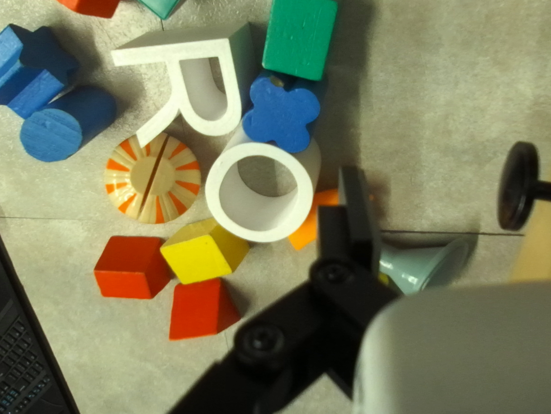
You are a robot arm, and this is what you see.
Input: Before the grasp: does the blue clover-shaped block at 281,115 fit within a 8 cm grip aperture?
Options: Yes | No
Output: Yes
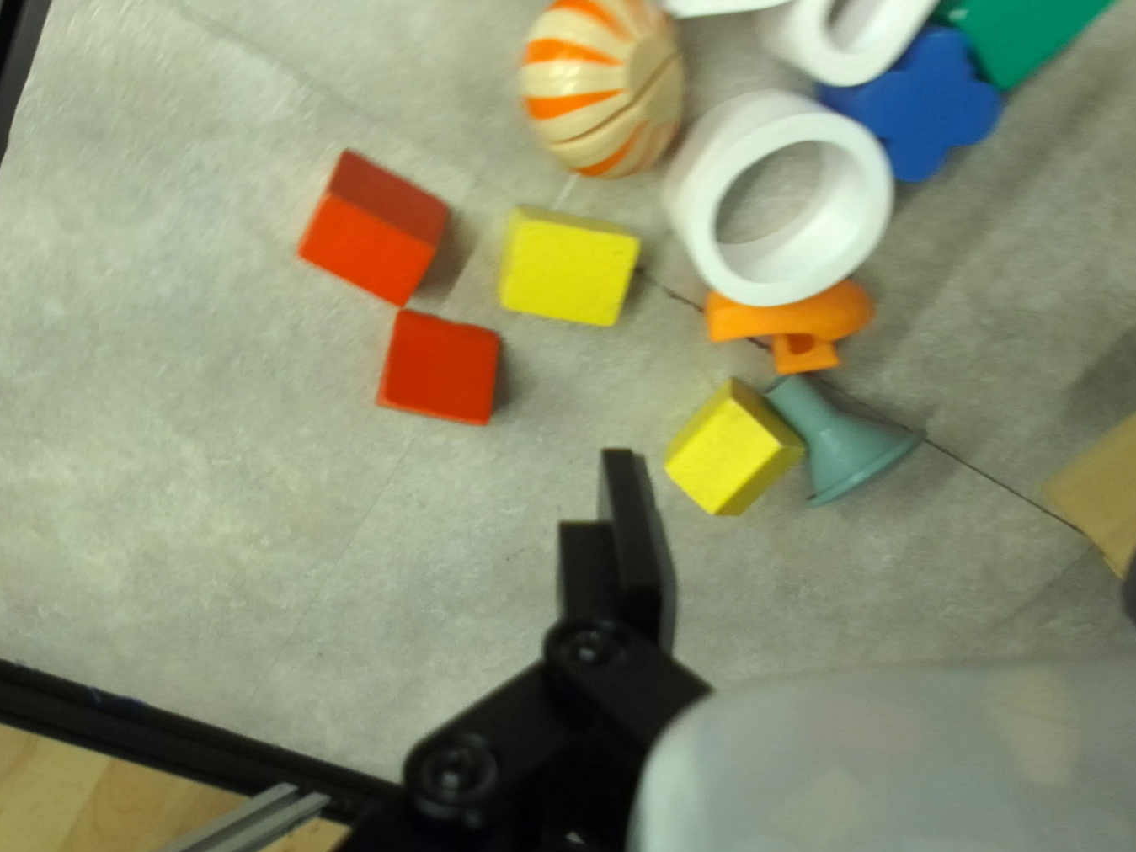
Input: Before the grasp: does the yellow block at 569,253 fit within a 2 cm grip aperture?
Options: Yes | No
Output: No
